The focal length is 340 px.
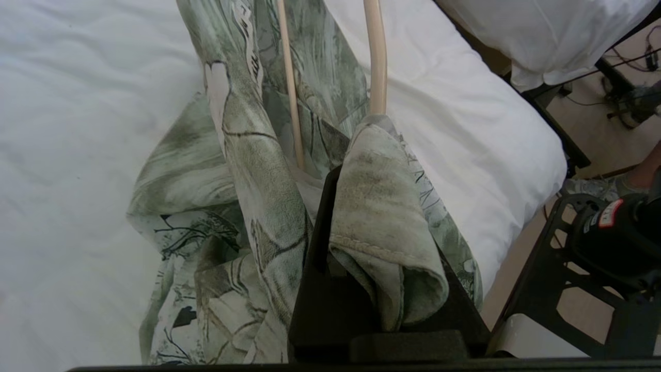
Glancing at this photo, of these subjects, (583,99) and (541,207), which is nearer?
(541,207)

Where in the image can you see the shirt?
(381,216)

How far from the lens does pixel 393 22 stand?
0.466 m

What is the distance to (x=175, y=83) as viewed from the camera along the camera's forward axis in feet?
1.143

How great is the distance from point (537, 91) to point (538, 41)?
0.220 metres

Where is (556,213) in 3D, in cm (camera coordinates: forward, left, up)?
(49.6, -33.7, -3.3)

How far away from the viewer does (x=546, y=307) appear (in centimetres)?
42.4

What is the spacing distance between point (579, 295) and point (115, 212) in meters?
0.548

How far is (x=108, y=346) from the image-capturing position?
27.4 centimetres

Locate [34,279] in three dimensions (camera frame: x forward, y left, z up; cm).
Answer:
(27.0, 23.9, -7.1)

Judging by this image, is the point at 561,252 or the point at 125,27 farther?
the point at 561,252

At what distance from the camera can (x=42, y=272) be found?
272 mm

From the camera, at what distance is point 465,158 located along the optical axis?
0.435 metres

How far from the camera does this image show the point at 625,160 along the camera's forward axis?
1.502 metres

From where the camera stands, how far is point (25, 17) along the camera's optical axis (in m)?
0.329

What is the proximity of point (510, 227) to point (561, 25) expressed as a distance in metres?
0.689

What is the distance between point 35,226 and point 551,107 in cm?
173.0

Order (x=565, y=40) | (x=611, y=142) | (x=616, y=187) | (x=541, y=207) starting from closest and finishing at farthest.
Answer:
1. (x=541, y=207)
2. (x=565, y=40)
3. (x=616, y=187)
4. (x=611, y=142)
